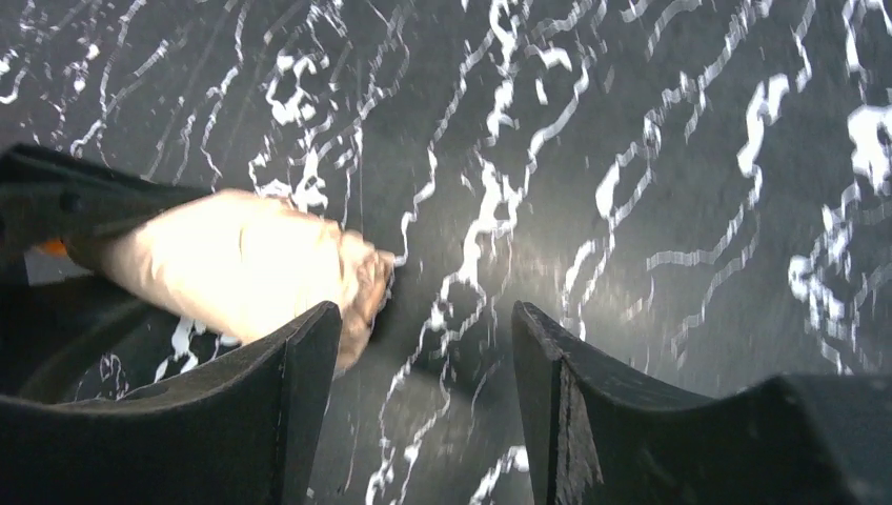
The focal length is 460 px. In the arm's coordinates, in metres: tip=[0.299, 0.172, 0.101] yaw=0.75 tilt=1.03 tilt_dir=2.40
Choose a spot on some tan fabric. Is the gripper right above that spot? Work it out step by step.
Tan fabric: at (237, 260)
Going straight down, the gripper lands at: (452, 315)
Offset right in the image ≈ -0.081 m
Offset up in the image ≈ 0.023 m
Image right, in the arm's axes = (cos(yaw), sin(yaw)) = (cos(0.75), sin(0.75)) = (0.732, 0.682)
Image up, in the arm's axes = (-sin(yaw), cos(yaw)) = (-0.682, 0.732)
Move = offset right × image right + offset up × image up = -0.081 × (0.732, 0.682) + 0.023 × (-0.682, 0.732) = (-0.075, -0.038) m
New position = tip + move = (0.299, 0.172) + (-0.075, -0.038) = (0.224, 0.134) m
Length of the move = √((-0.075)² + (-0.038)²) = 0.084 m
Lined up (within 0.02 m)? 0.084 ≥ 0.02, so no
